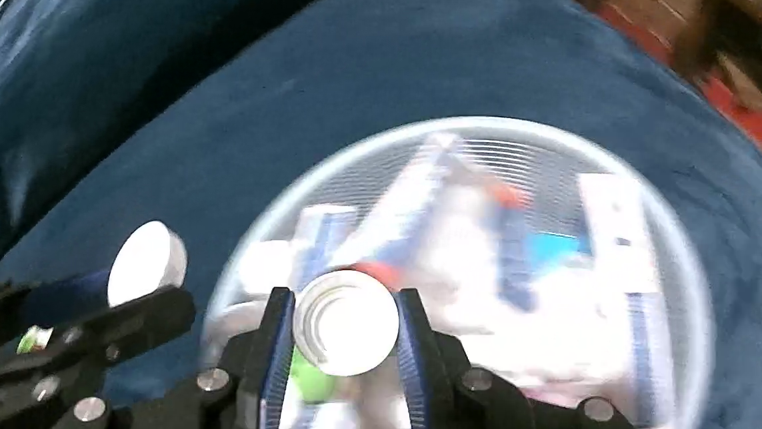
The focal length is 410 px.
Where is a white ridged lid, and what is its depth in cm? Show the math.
Position in the image: (345, 329)
Edge pixels: (346, 269), (346, 377)
Span in the image = 377 − 269 = 108 px
Actual span ≈ 3.2 cm
Distance = focal length × actual span ÷ span in the image = 410 × 3.2 ÷ 108 = 12.1 cm
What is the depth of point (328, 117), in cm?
40.8
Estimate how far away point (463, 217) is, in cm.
17.0
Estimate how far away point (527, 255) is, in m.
0.17
